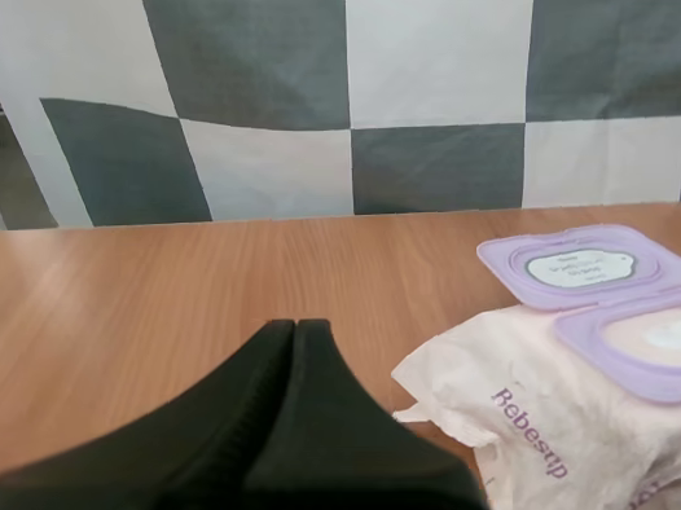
Input: Would the spot at pixel (202, 295) be farther from the viewpoint than the spot at pixel (33, 256)?
Output: no
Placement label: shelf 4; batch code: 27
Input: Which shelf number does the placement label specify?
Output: Shelf 4
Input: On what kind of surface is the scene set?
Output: The scene is set on a brown wooden surface.
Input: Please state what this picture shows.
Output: The picture shows a pale pack of wipes with an open purple lid on a wooden surface, with dark gripper fingers in the foreground and a checkered backdrop behind.
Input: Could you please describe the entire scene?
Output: A soft, pale pack with an open purple plastic lid lies at the right side of a brown wooden surface. Dark gripper fingers extend into view from the bottom of the image. A backdrop of grey and white checks stands behind the surface.
